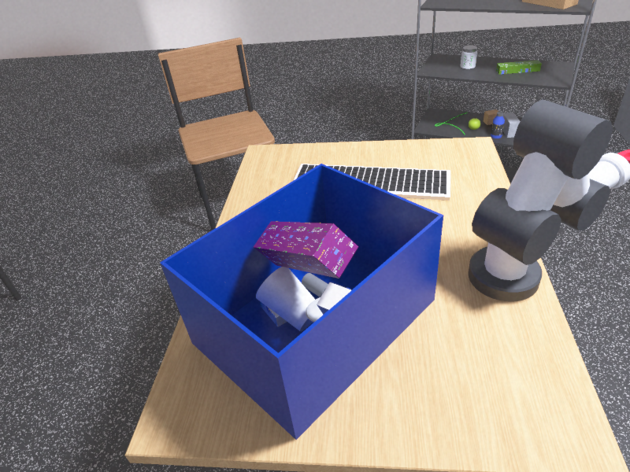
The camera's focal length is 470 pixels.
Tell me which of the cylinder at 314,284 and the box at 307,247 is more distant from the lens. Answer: cylinder
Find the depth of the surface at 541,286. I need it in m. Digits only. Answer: 0.98
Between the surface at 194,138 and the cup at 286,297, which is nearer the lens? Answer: cup at 286,297
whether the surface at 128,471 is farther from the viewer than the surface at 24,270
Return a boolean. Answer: false
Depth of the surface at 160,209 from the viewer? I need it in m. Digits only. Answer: 2.78
